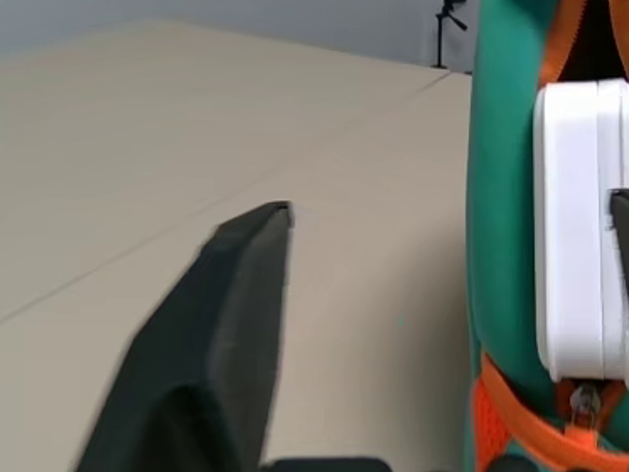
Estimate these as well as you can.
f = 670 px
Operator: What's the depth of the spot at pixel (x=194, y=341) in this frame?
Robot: Depth: 3.8 inches.
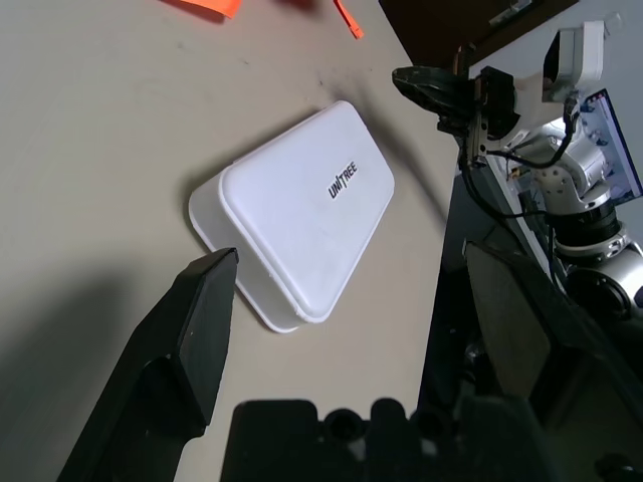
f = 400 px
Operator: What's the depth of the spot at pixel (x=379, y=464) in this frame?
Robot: Depth: 2.1 inches.
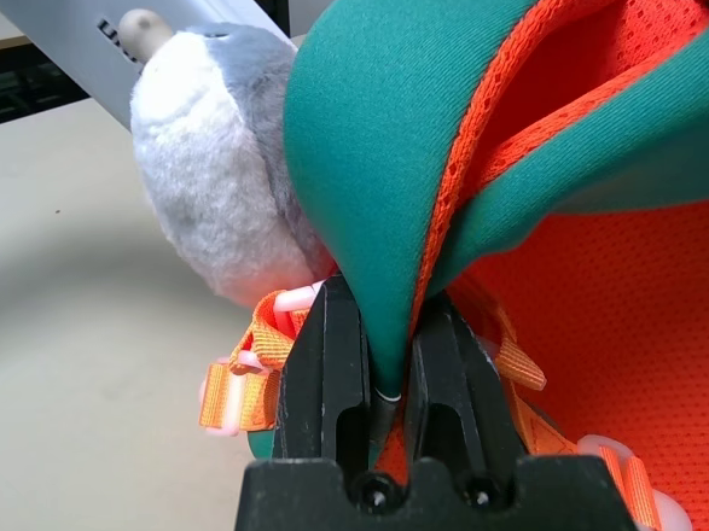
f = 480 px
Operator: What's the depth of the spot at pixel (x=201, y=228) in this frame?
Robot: Depth: 5.3 inches.
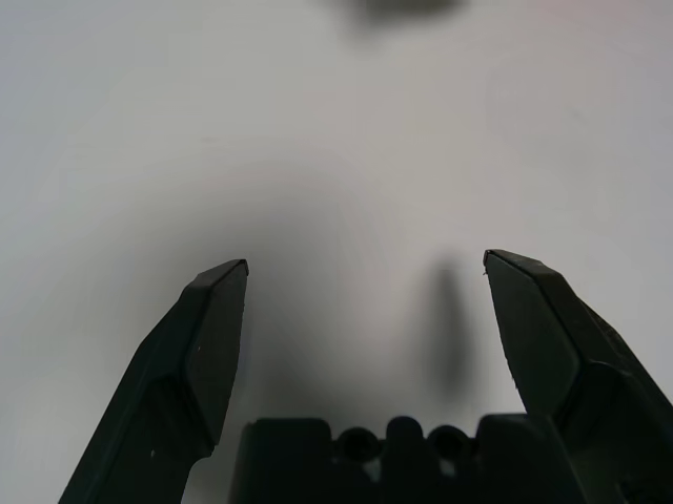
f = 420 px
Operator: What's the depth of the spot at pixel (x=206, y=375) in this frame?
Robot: Depth: 3.5 inches.
